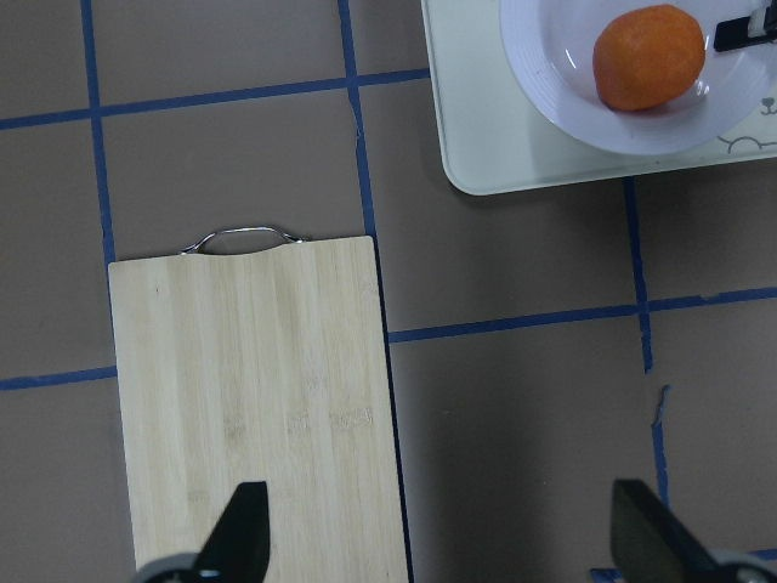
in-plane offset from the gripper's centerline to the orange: 16.7 cm right, 20.1 cm up
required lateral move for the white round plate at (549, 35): right
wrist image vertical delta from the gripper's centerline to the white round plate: 23.4 cm up
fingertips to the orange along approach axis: 26.3 cm
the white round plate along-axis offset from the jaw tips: 33.3 cm
